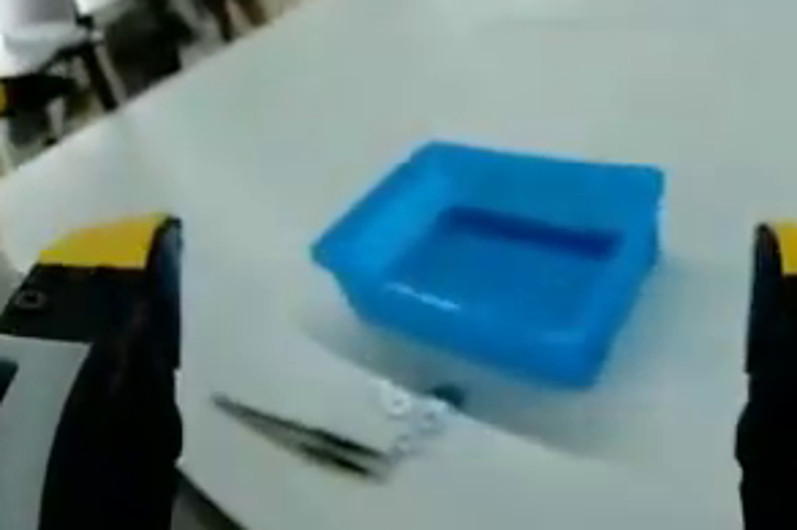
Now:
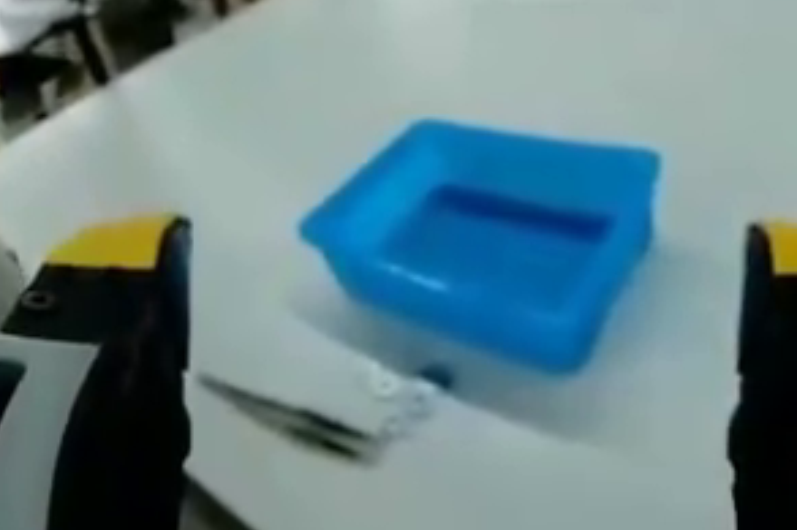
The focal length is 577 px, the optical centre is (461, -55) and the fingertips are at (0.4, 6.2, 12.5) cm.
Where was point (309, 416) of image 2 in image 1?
[322, 435]
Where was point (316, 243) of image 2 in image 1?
[328, 265]
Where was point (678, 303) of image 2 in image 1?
[686, 318]
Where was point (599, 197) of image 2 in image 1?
[606, 214]
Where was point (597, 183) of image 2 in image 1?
[603, 201]
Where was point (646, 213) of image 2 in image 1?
[652, 229]
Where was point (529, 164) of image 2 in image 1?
[537, 183]
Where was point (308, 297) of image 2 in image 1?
[321, 319]
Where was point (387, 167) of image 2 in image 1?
[396, 188]
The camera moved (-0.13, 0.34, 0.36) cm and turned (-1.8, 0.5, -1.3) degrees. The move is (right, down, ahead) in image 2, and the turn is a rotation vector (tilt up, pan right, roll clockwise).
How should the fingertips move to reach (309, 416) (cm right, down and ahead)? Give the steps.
Same point in image 1: (322, 435)
Lens distortion: too large to triangulate
Estimated depth ≈ 20.5 cm
Right of the camera ≈ -7.4 cm
Down from the camera ≈ 23.1 cm
From the fingertips = (right, down, depth) − fingertips = (-7.4, 23.1, 20.5) − (0.4, 6.2, 12.5) = (-7.8, 16.9, 8.0) cm
Between the fingers? no
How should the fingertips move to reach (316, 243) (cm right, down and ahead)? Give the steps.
Same point in image 1: (328, 265)
Lens distortion: too large to triangulate
Estimated depth ≈ 27.6 cm
Right of the camera ≈ -7.8 cm
Down from the camera ≈ 16.1 cm
From the fingertips = (right, down, depth) − fingertips = (-7.8, 16.1, 27.6) − (0.4, 6.2, 12.5) = (-8.2, 9.9, 15.1) cm
Between the fingers? no
